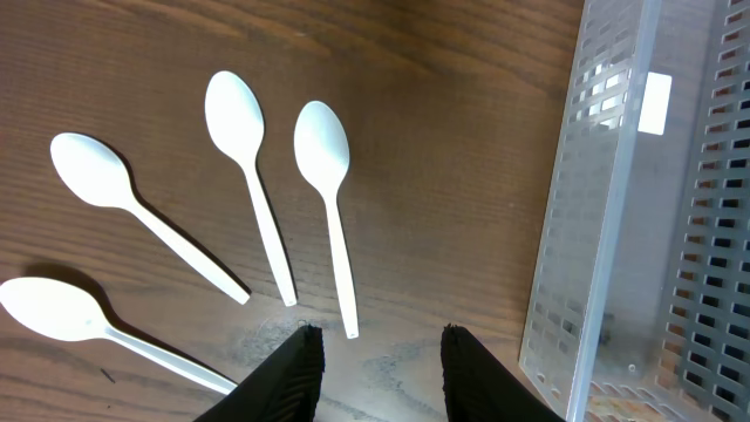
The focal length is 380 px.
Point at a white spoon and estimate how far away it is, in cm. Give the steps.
Position in the image: (321, 147)
Opposite edges: (312, 102), (358, 333)
Apparent size = sqrt((358 - 312)^2 + (333 - 102)^2) = 236 px
True size: about 16.9 cm
Distance from the camera = focal length * true size / apparent size = 380 * 16.9 / 236 = 27.2 cm
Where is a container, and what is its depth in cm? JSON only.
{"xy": [636, 346], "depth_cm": 29.2}
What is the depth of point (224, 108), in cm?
26.4
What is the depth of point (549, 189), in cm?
28.5
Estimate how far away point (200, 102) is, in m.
0.26
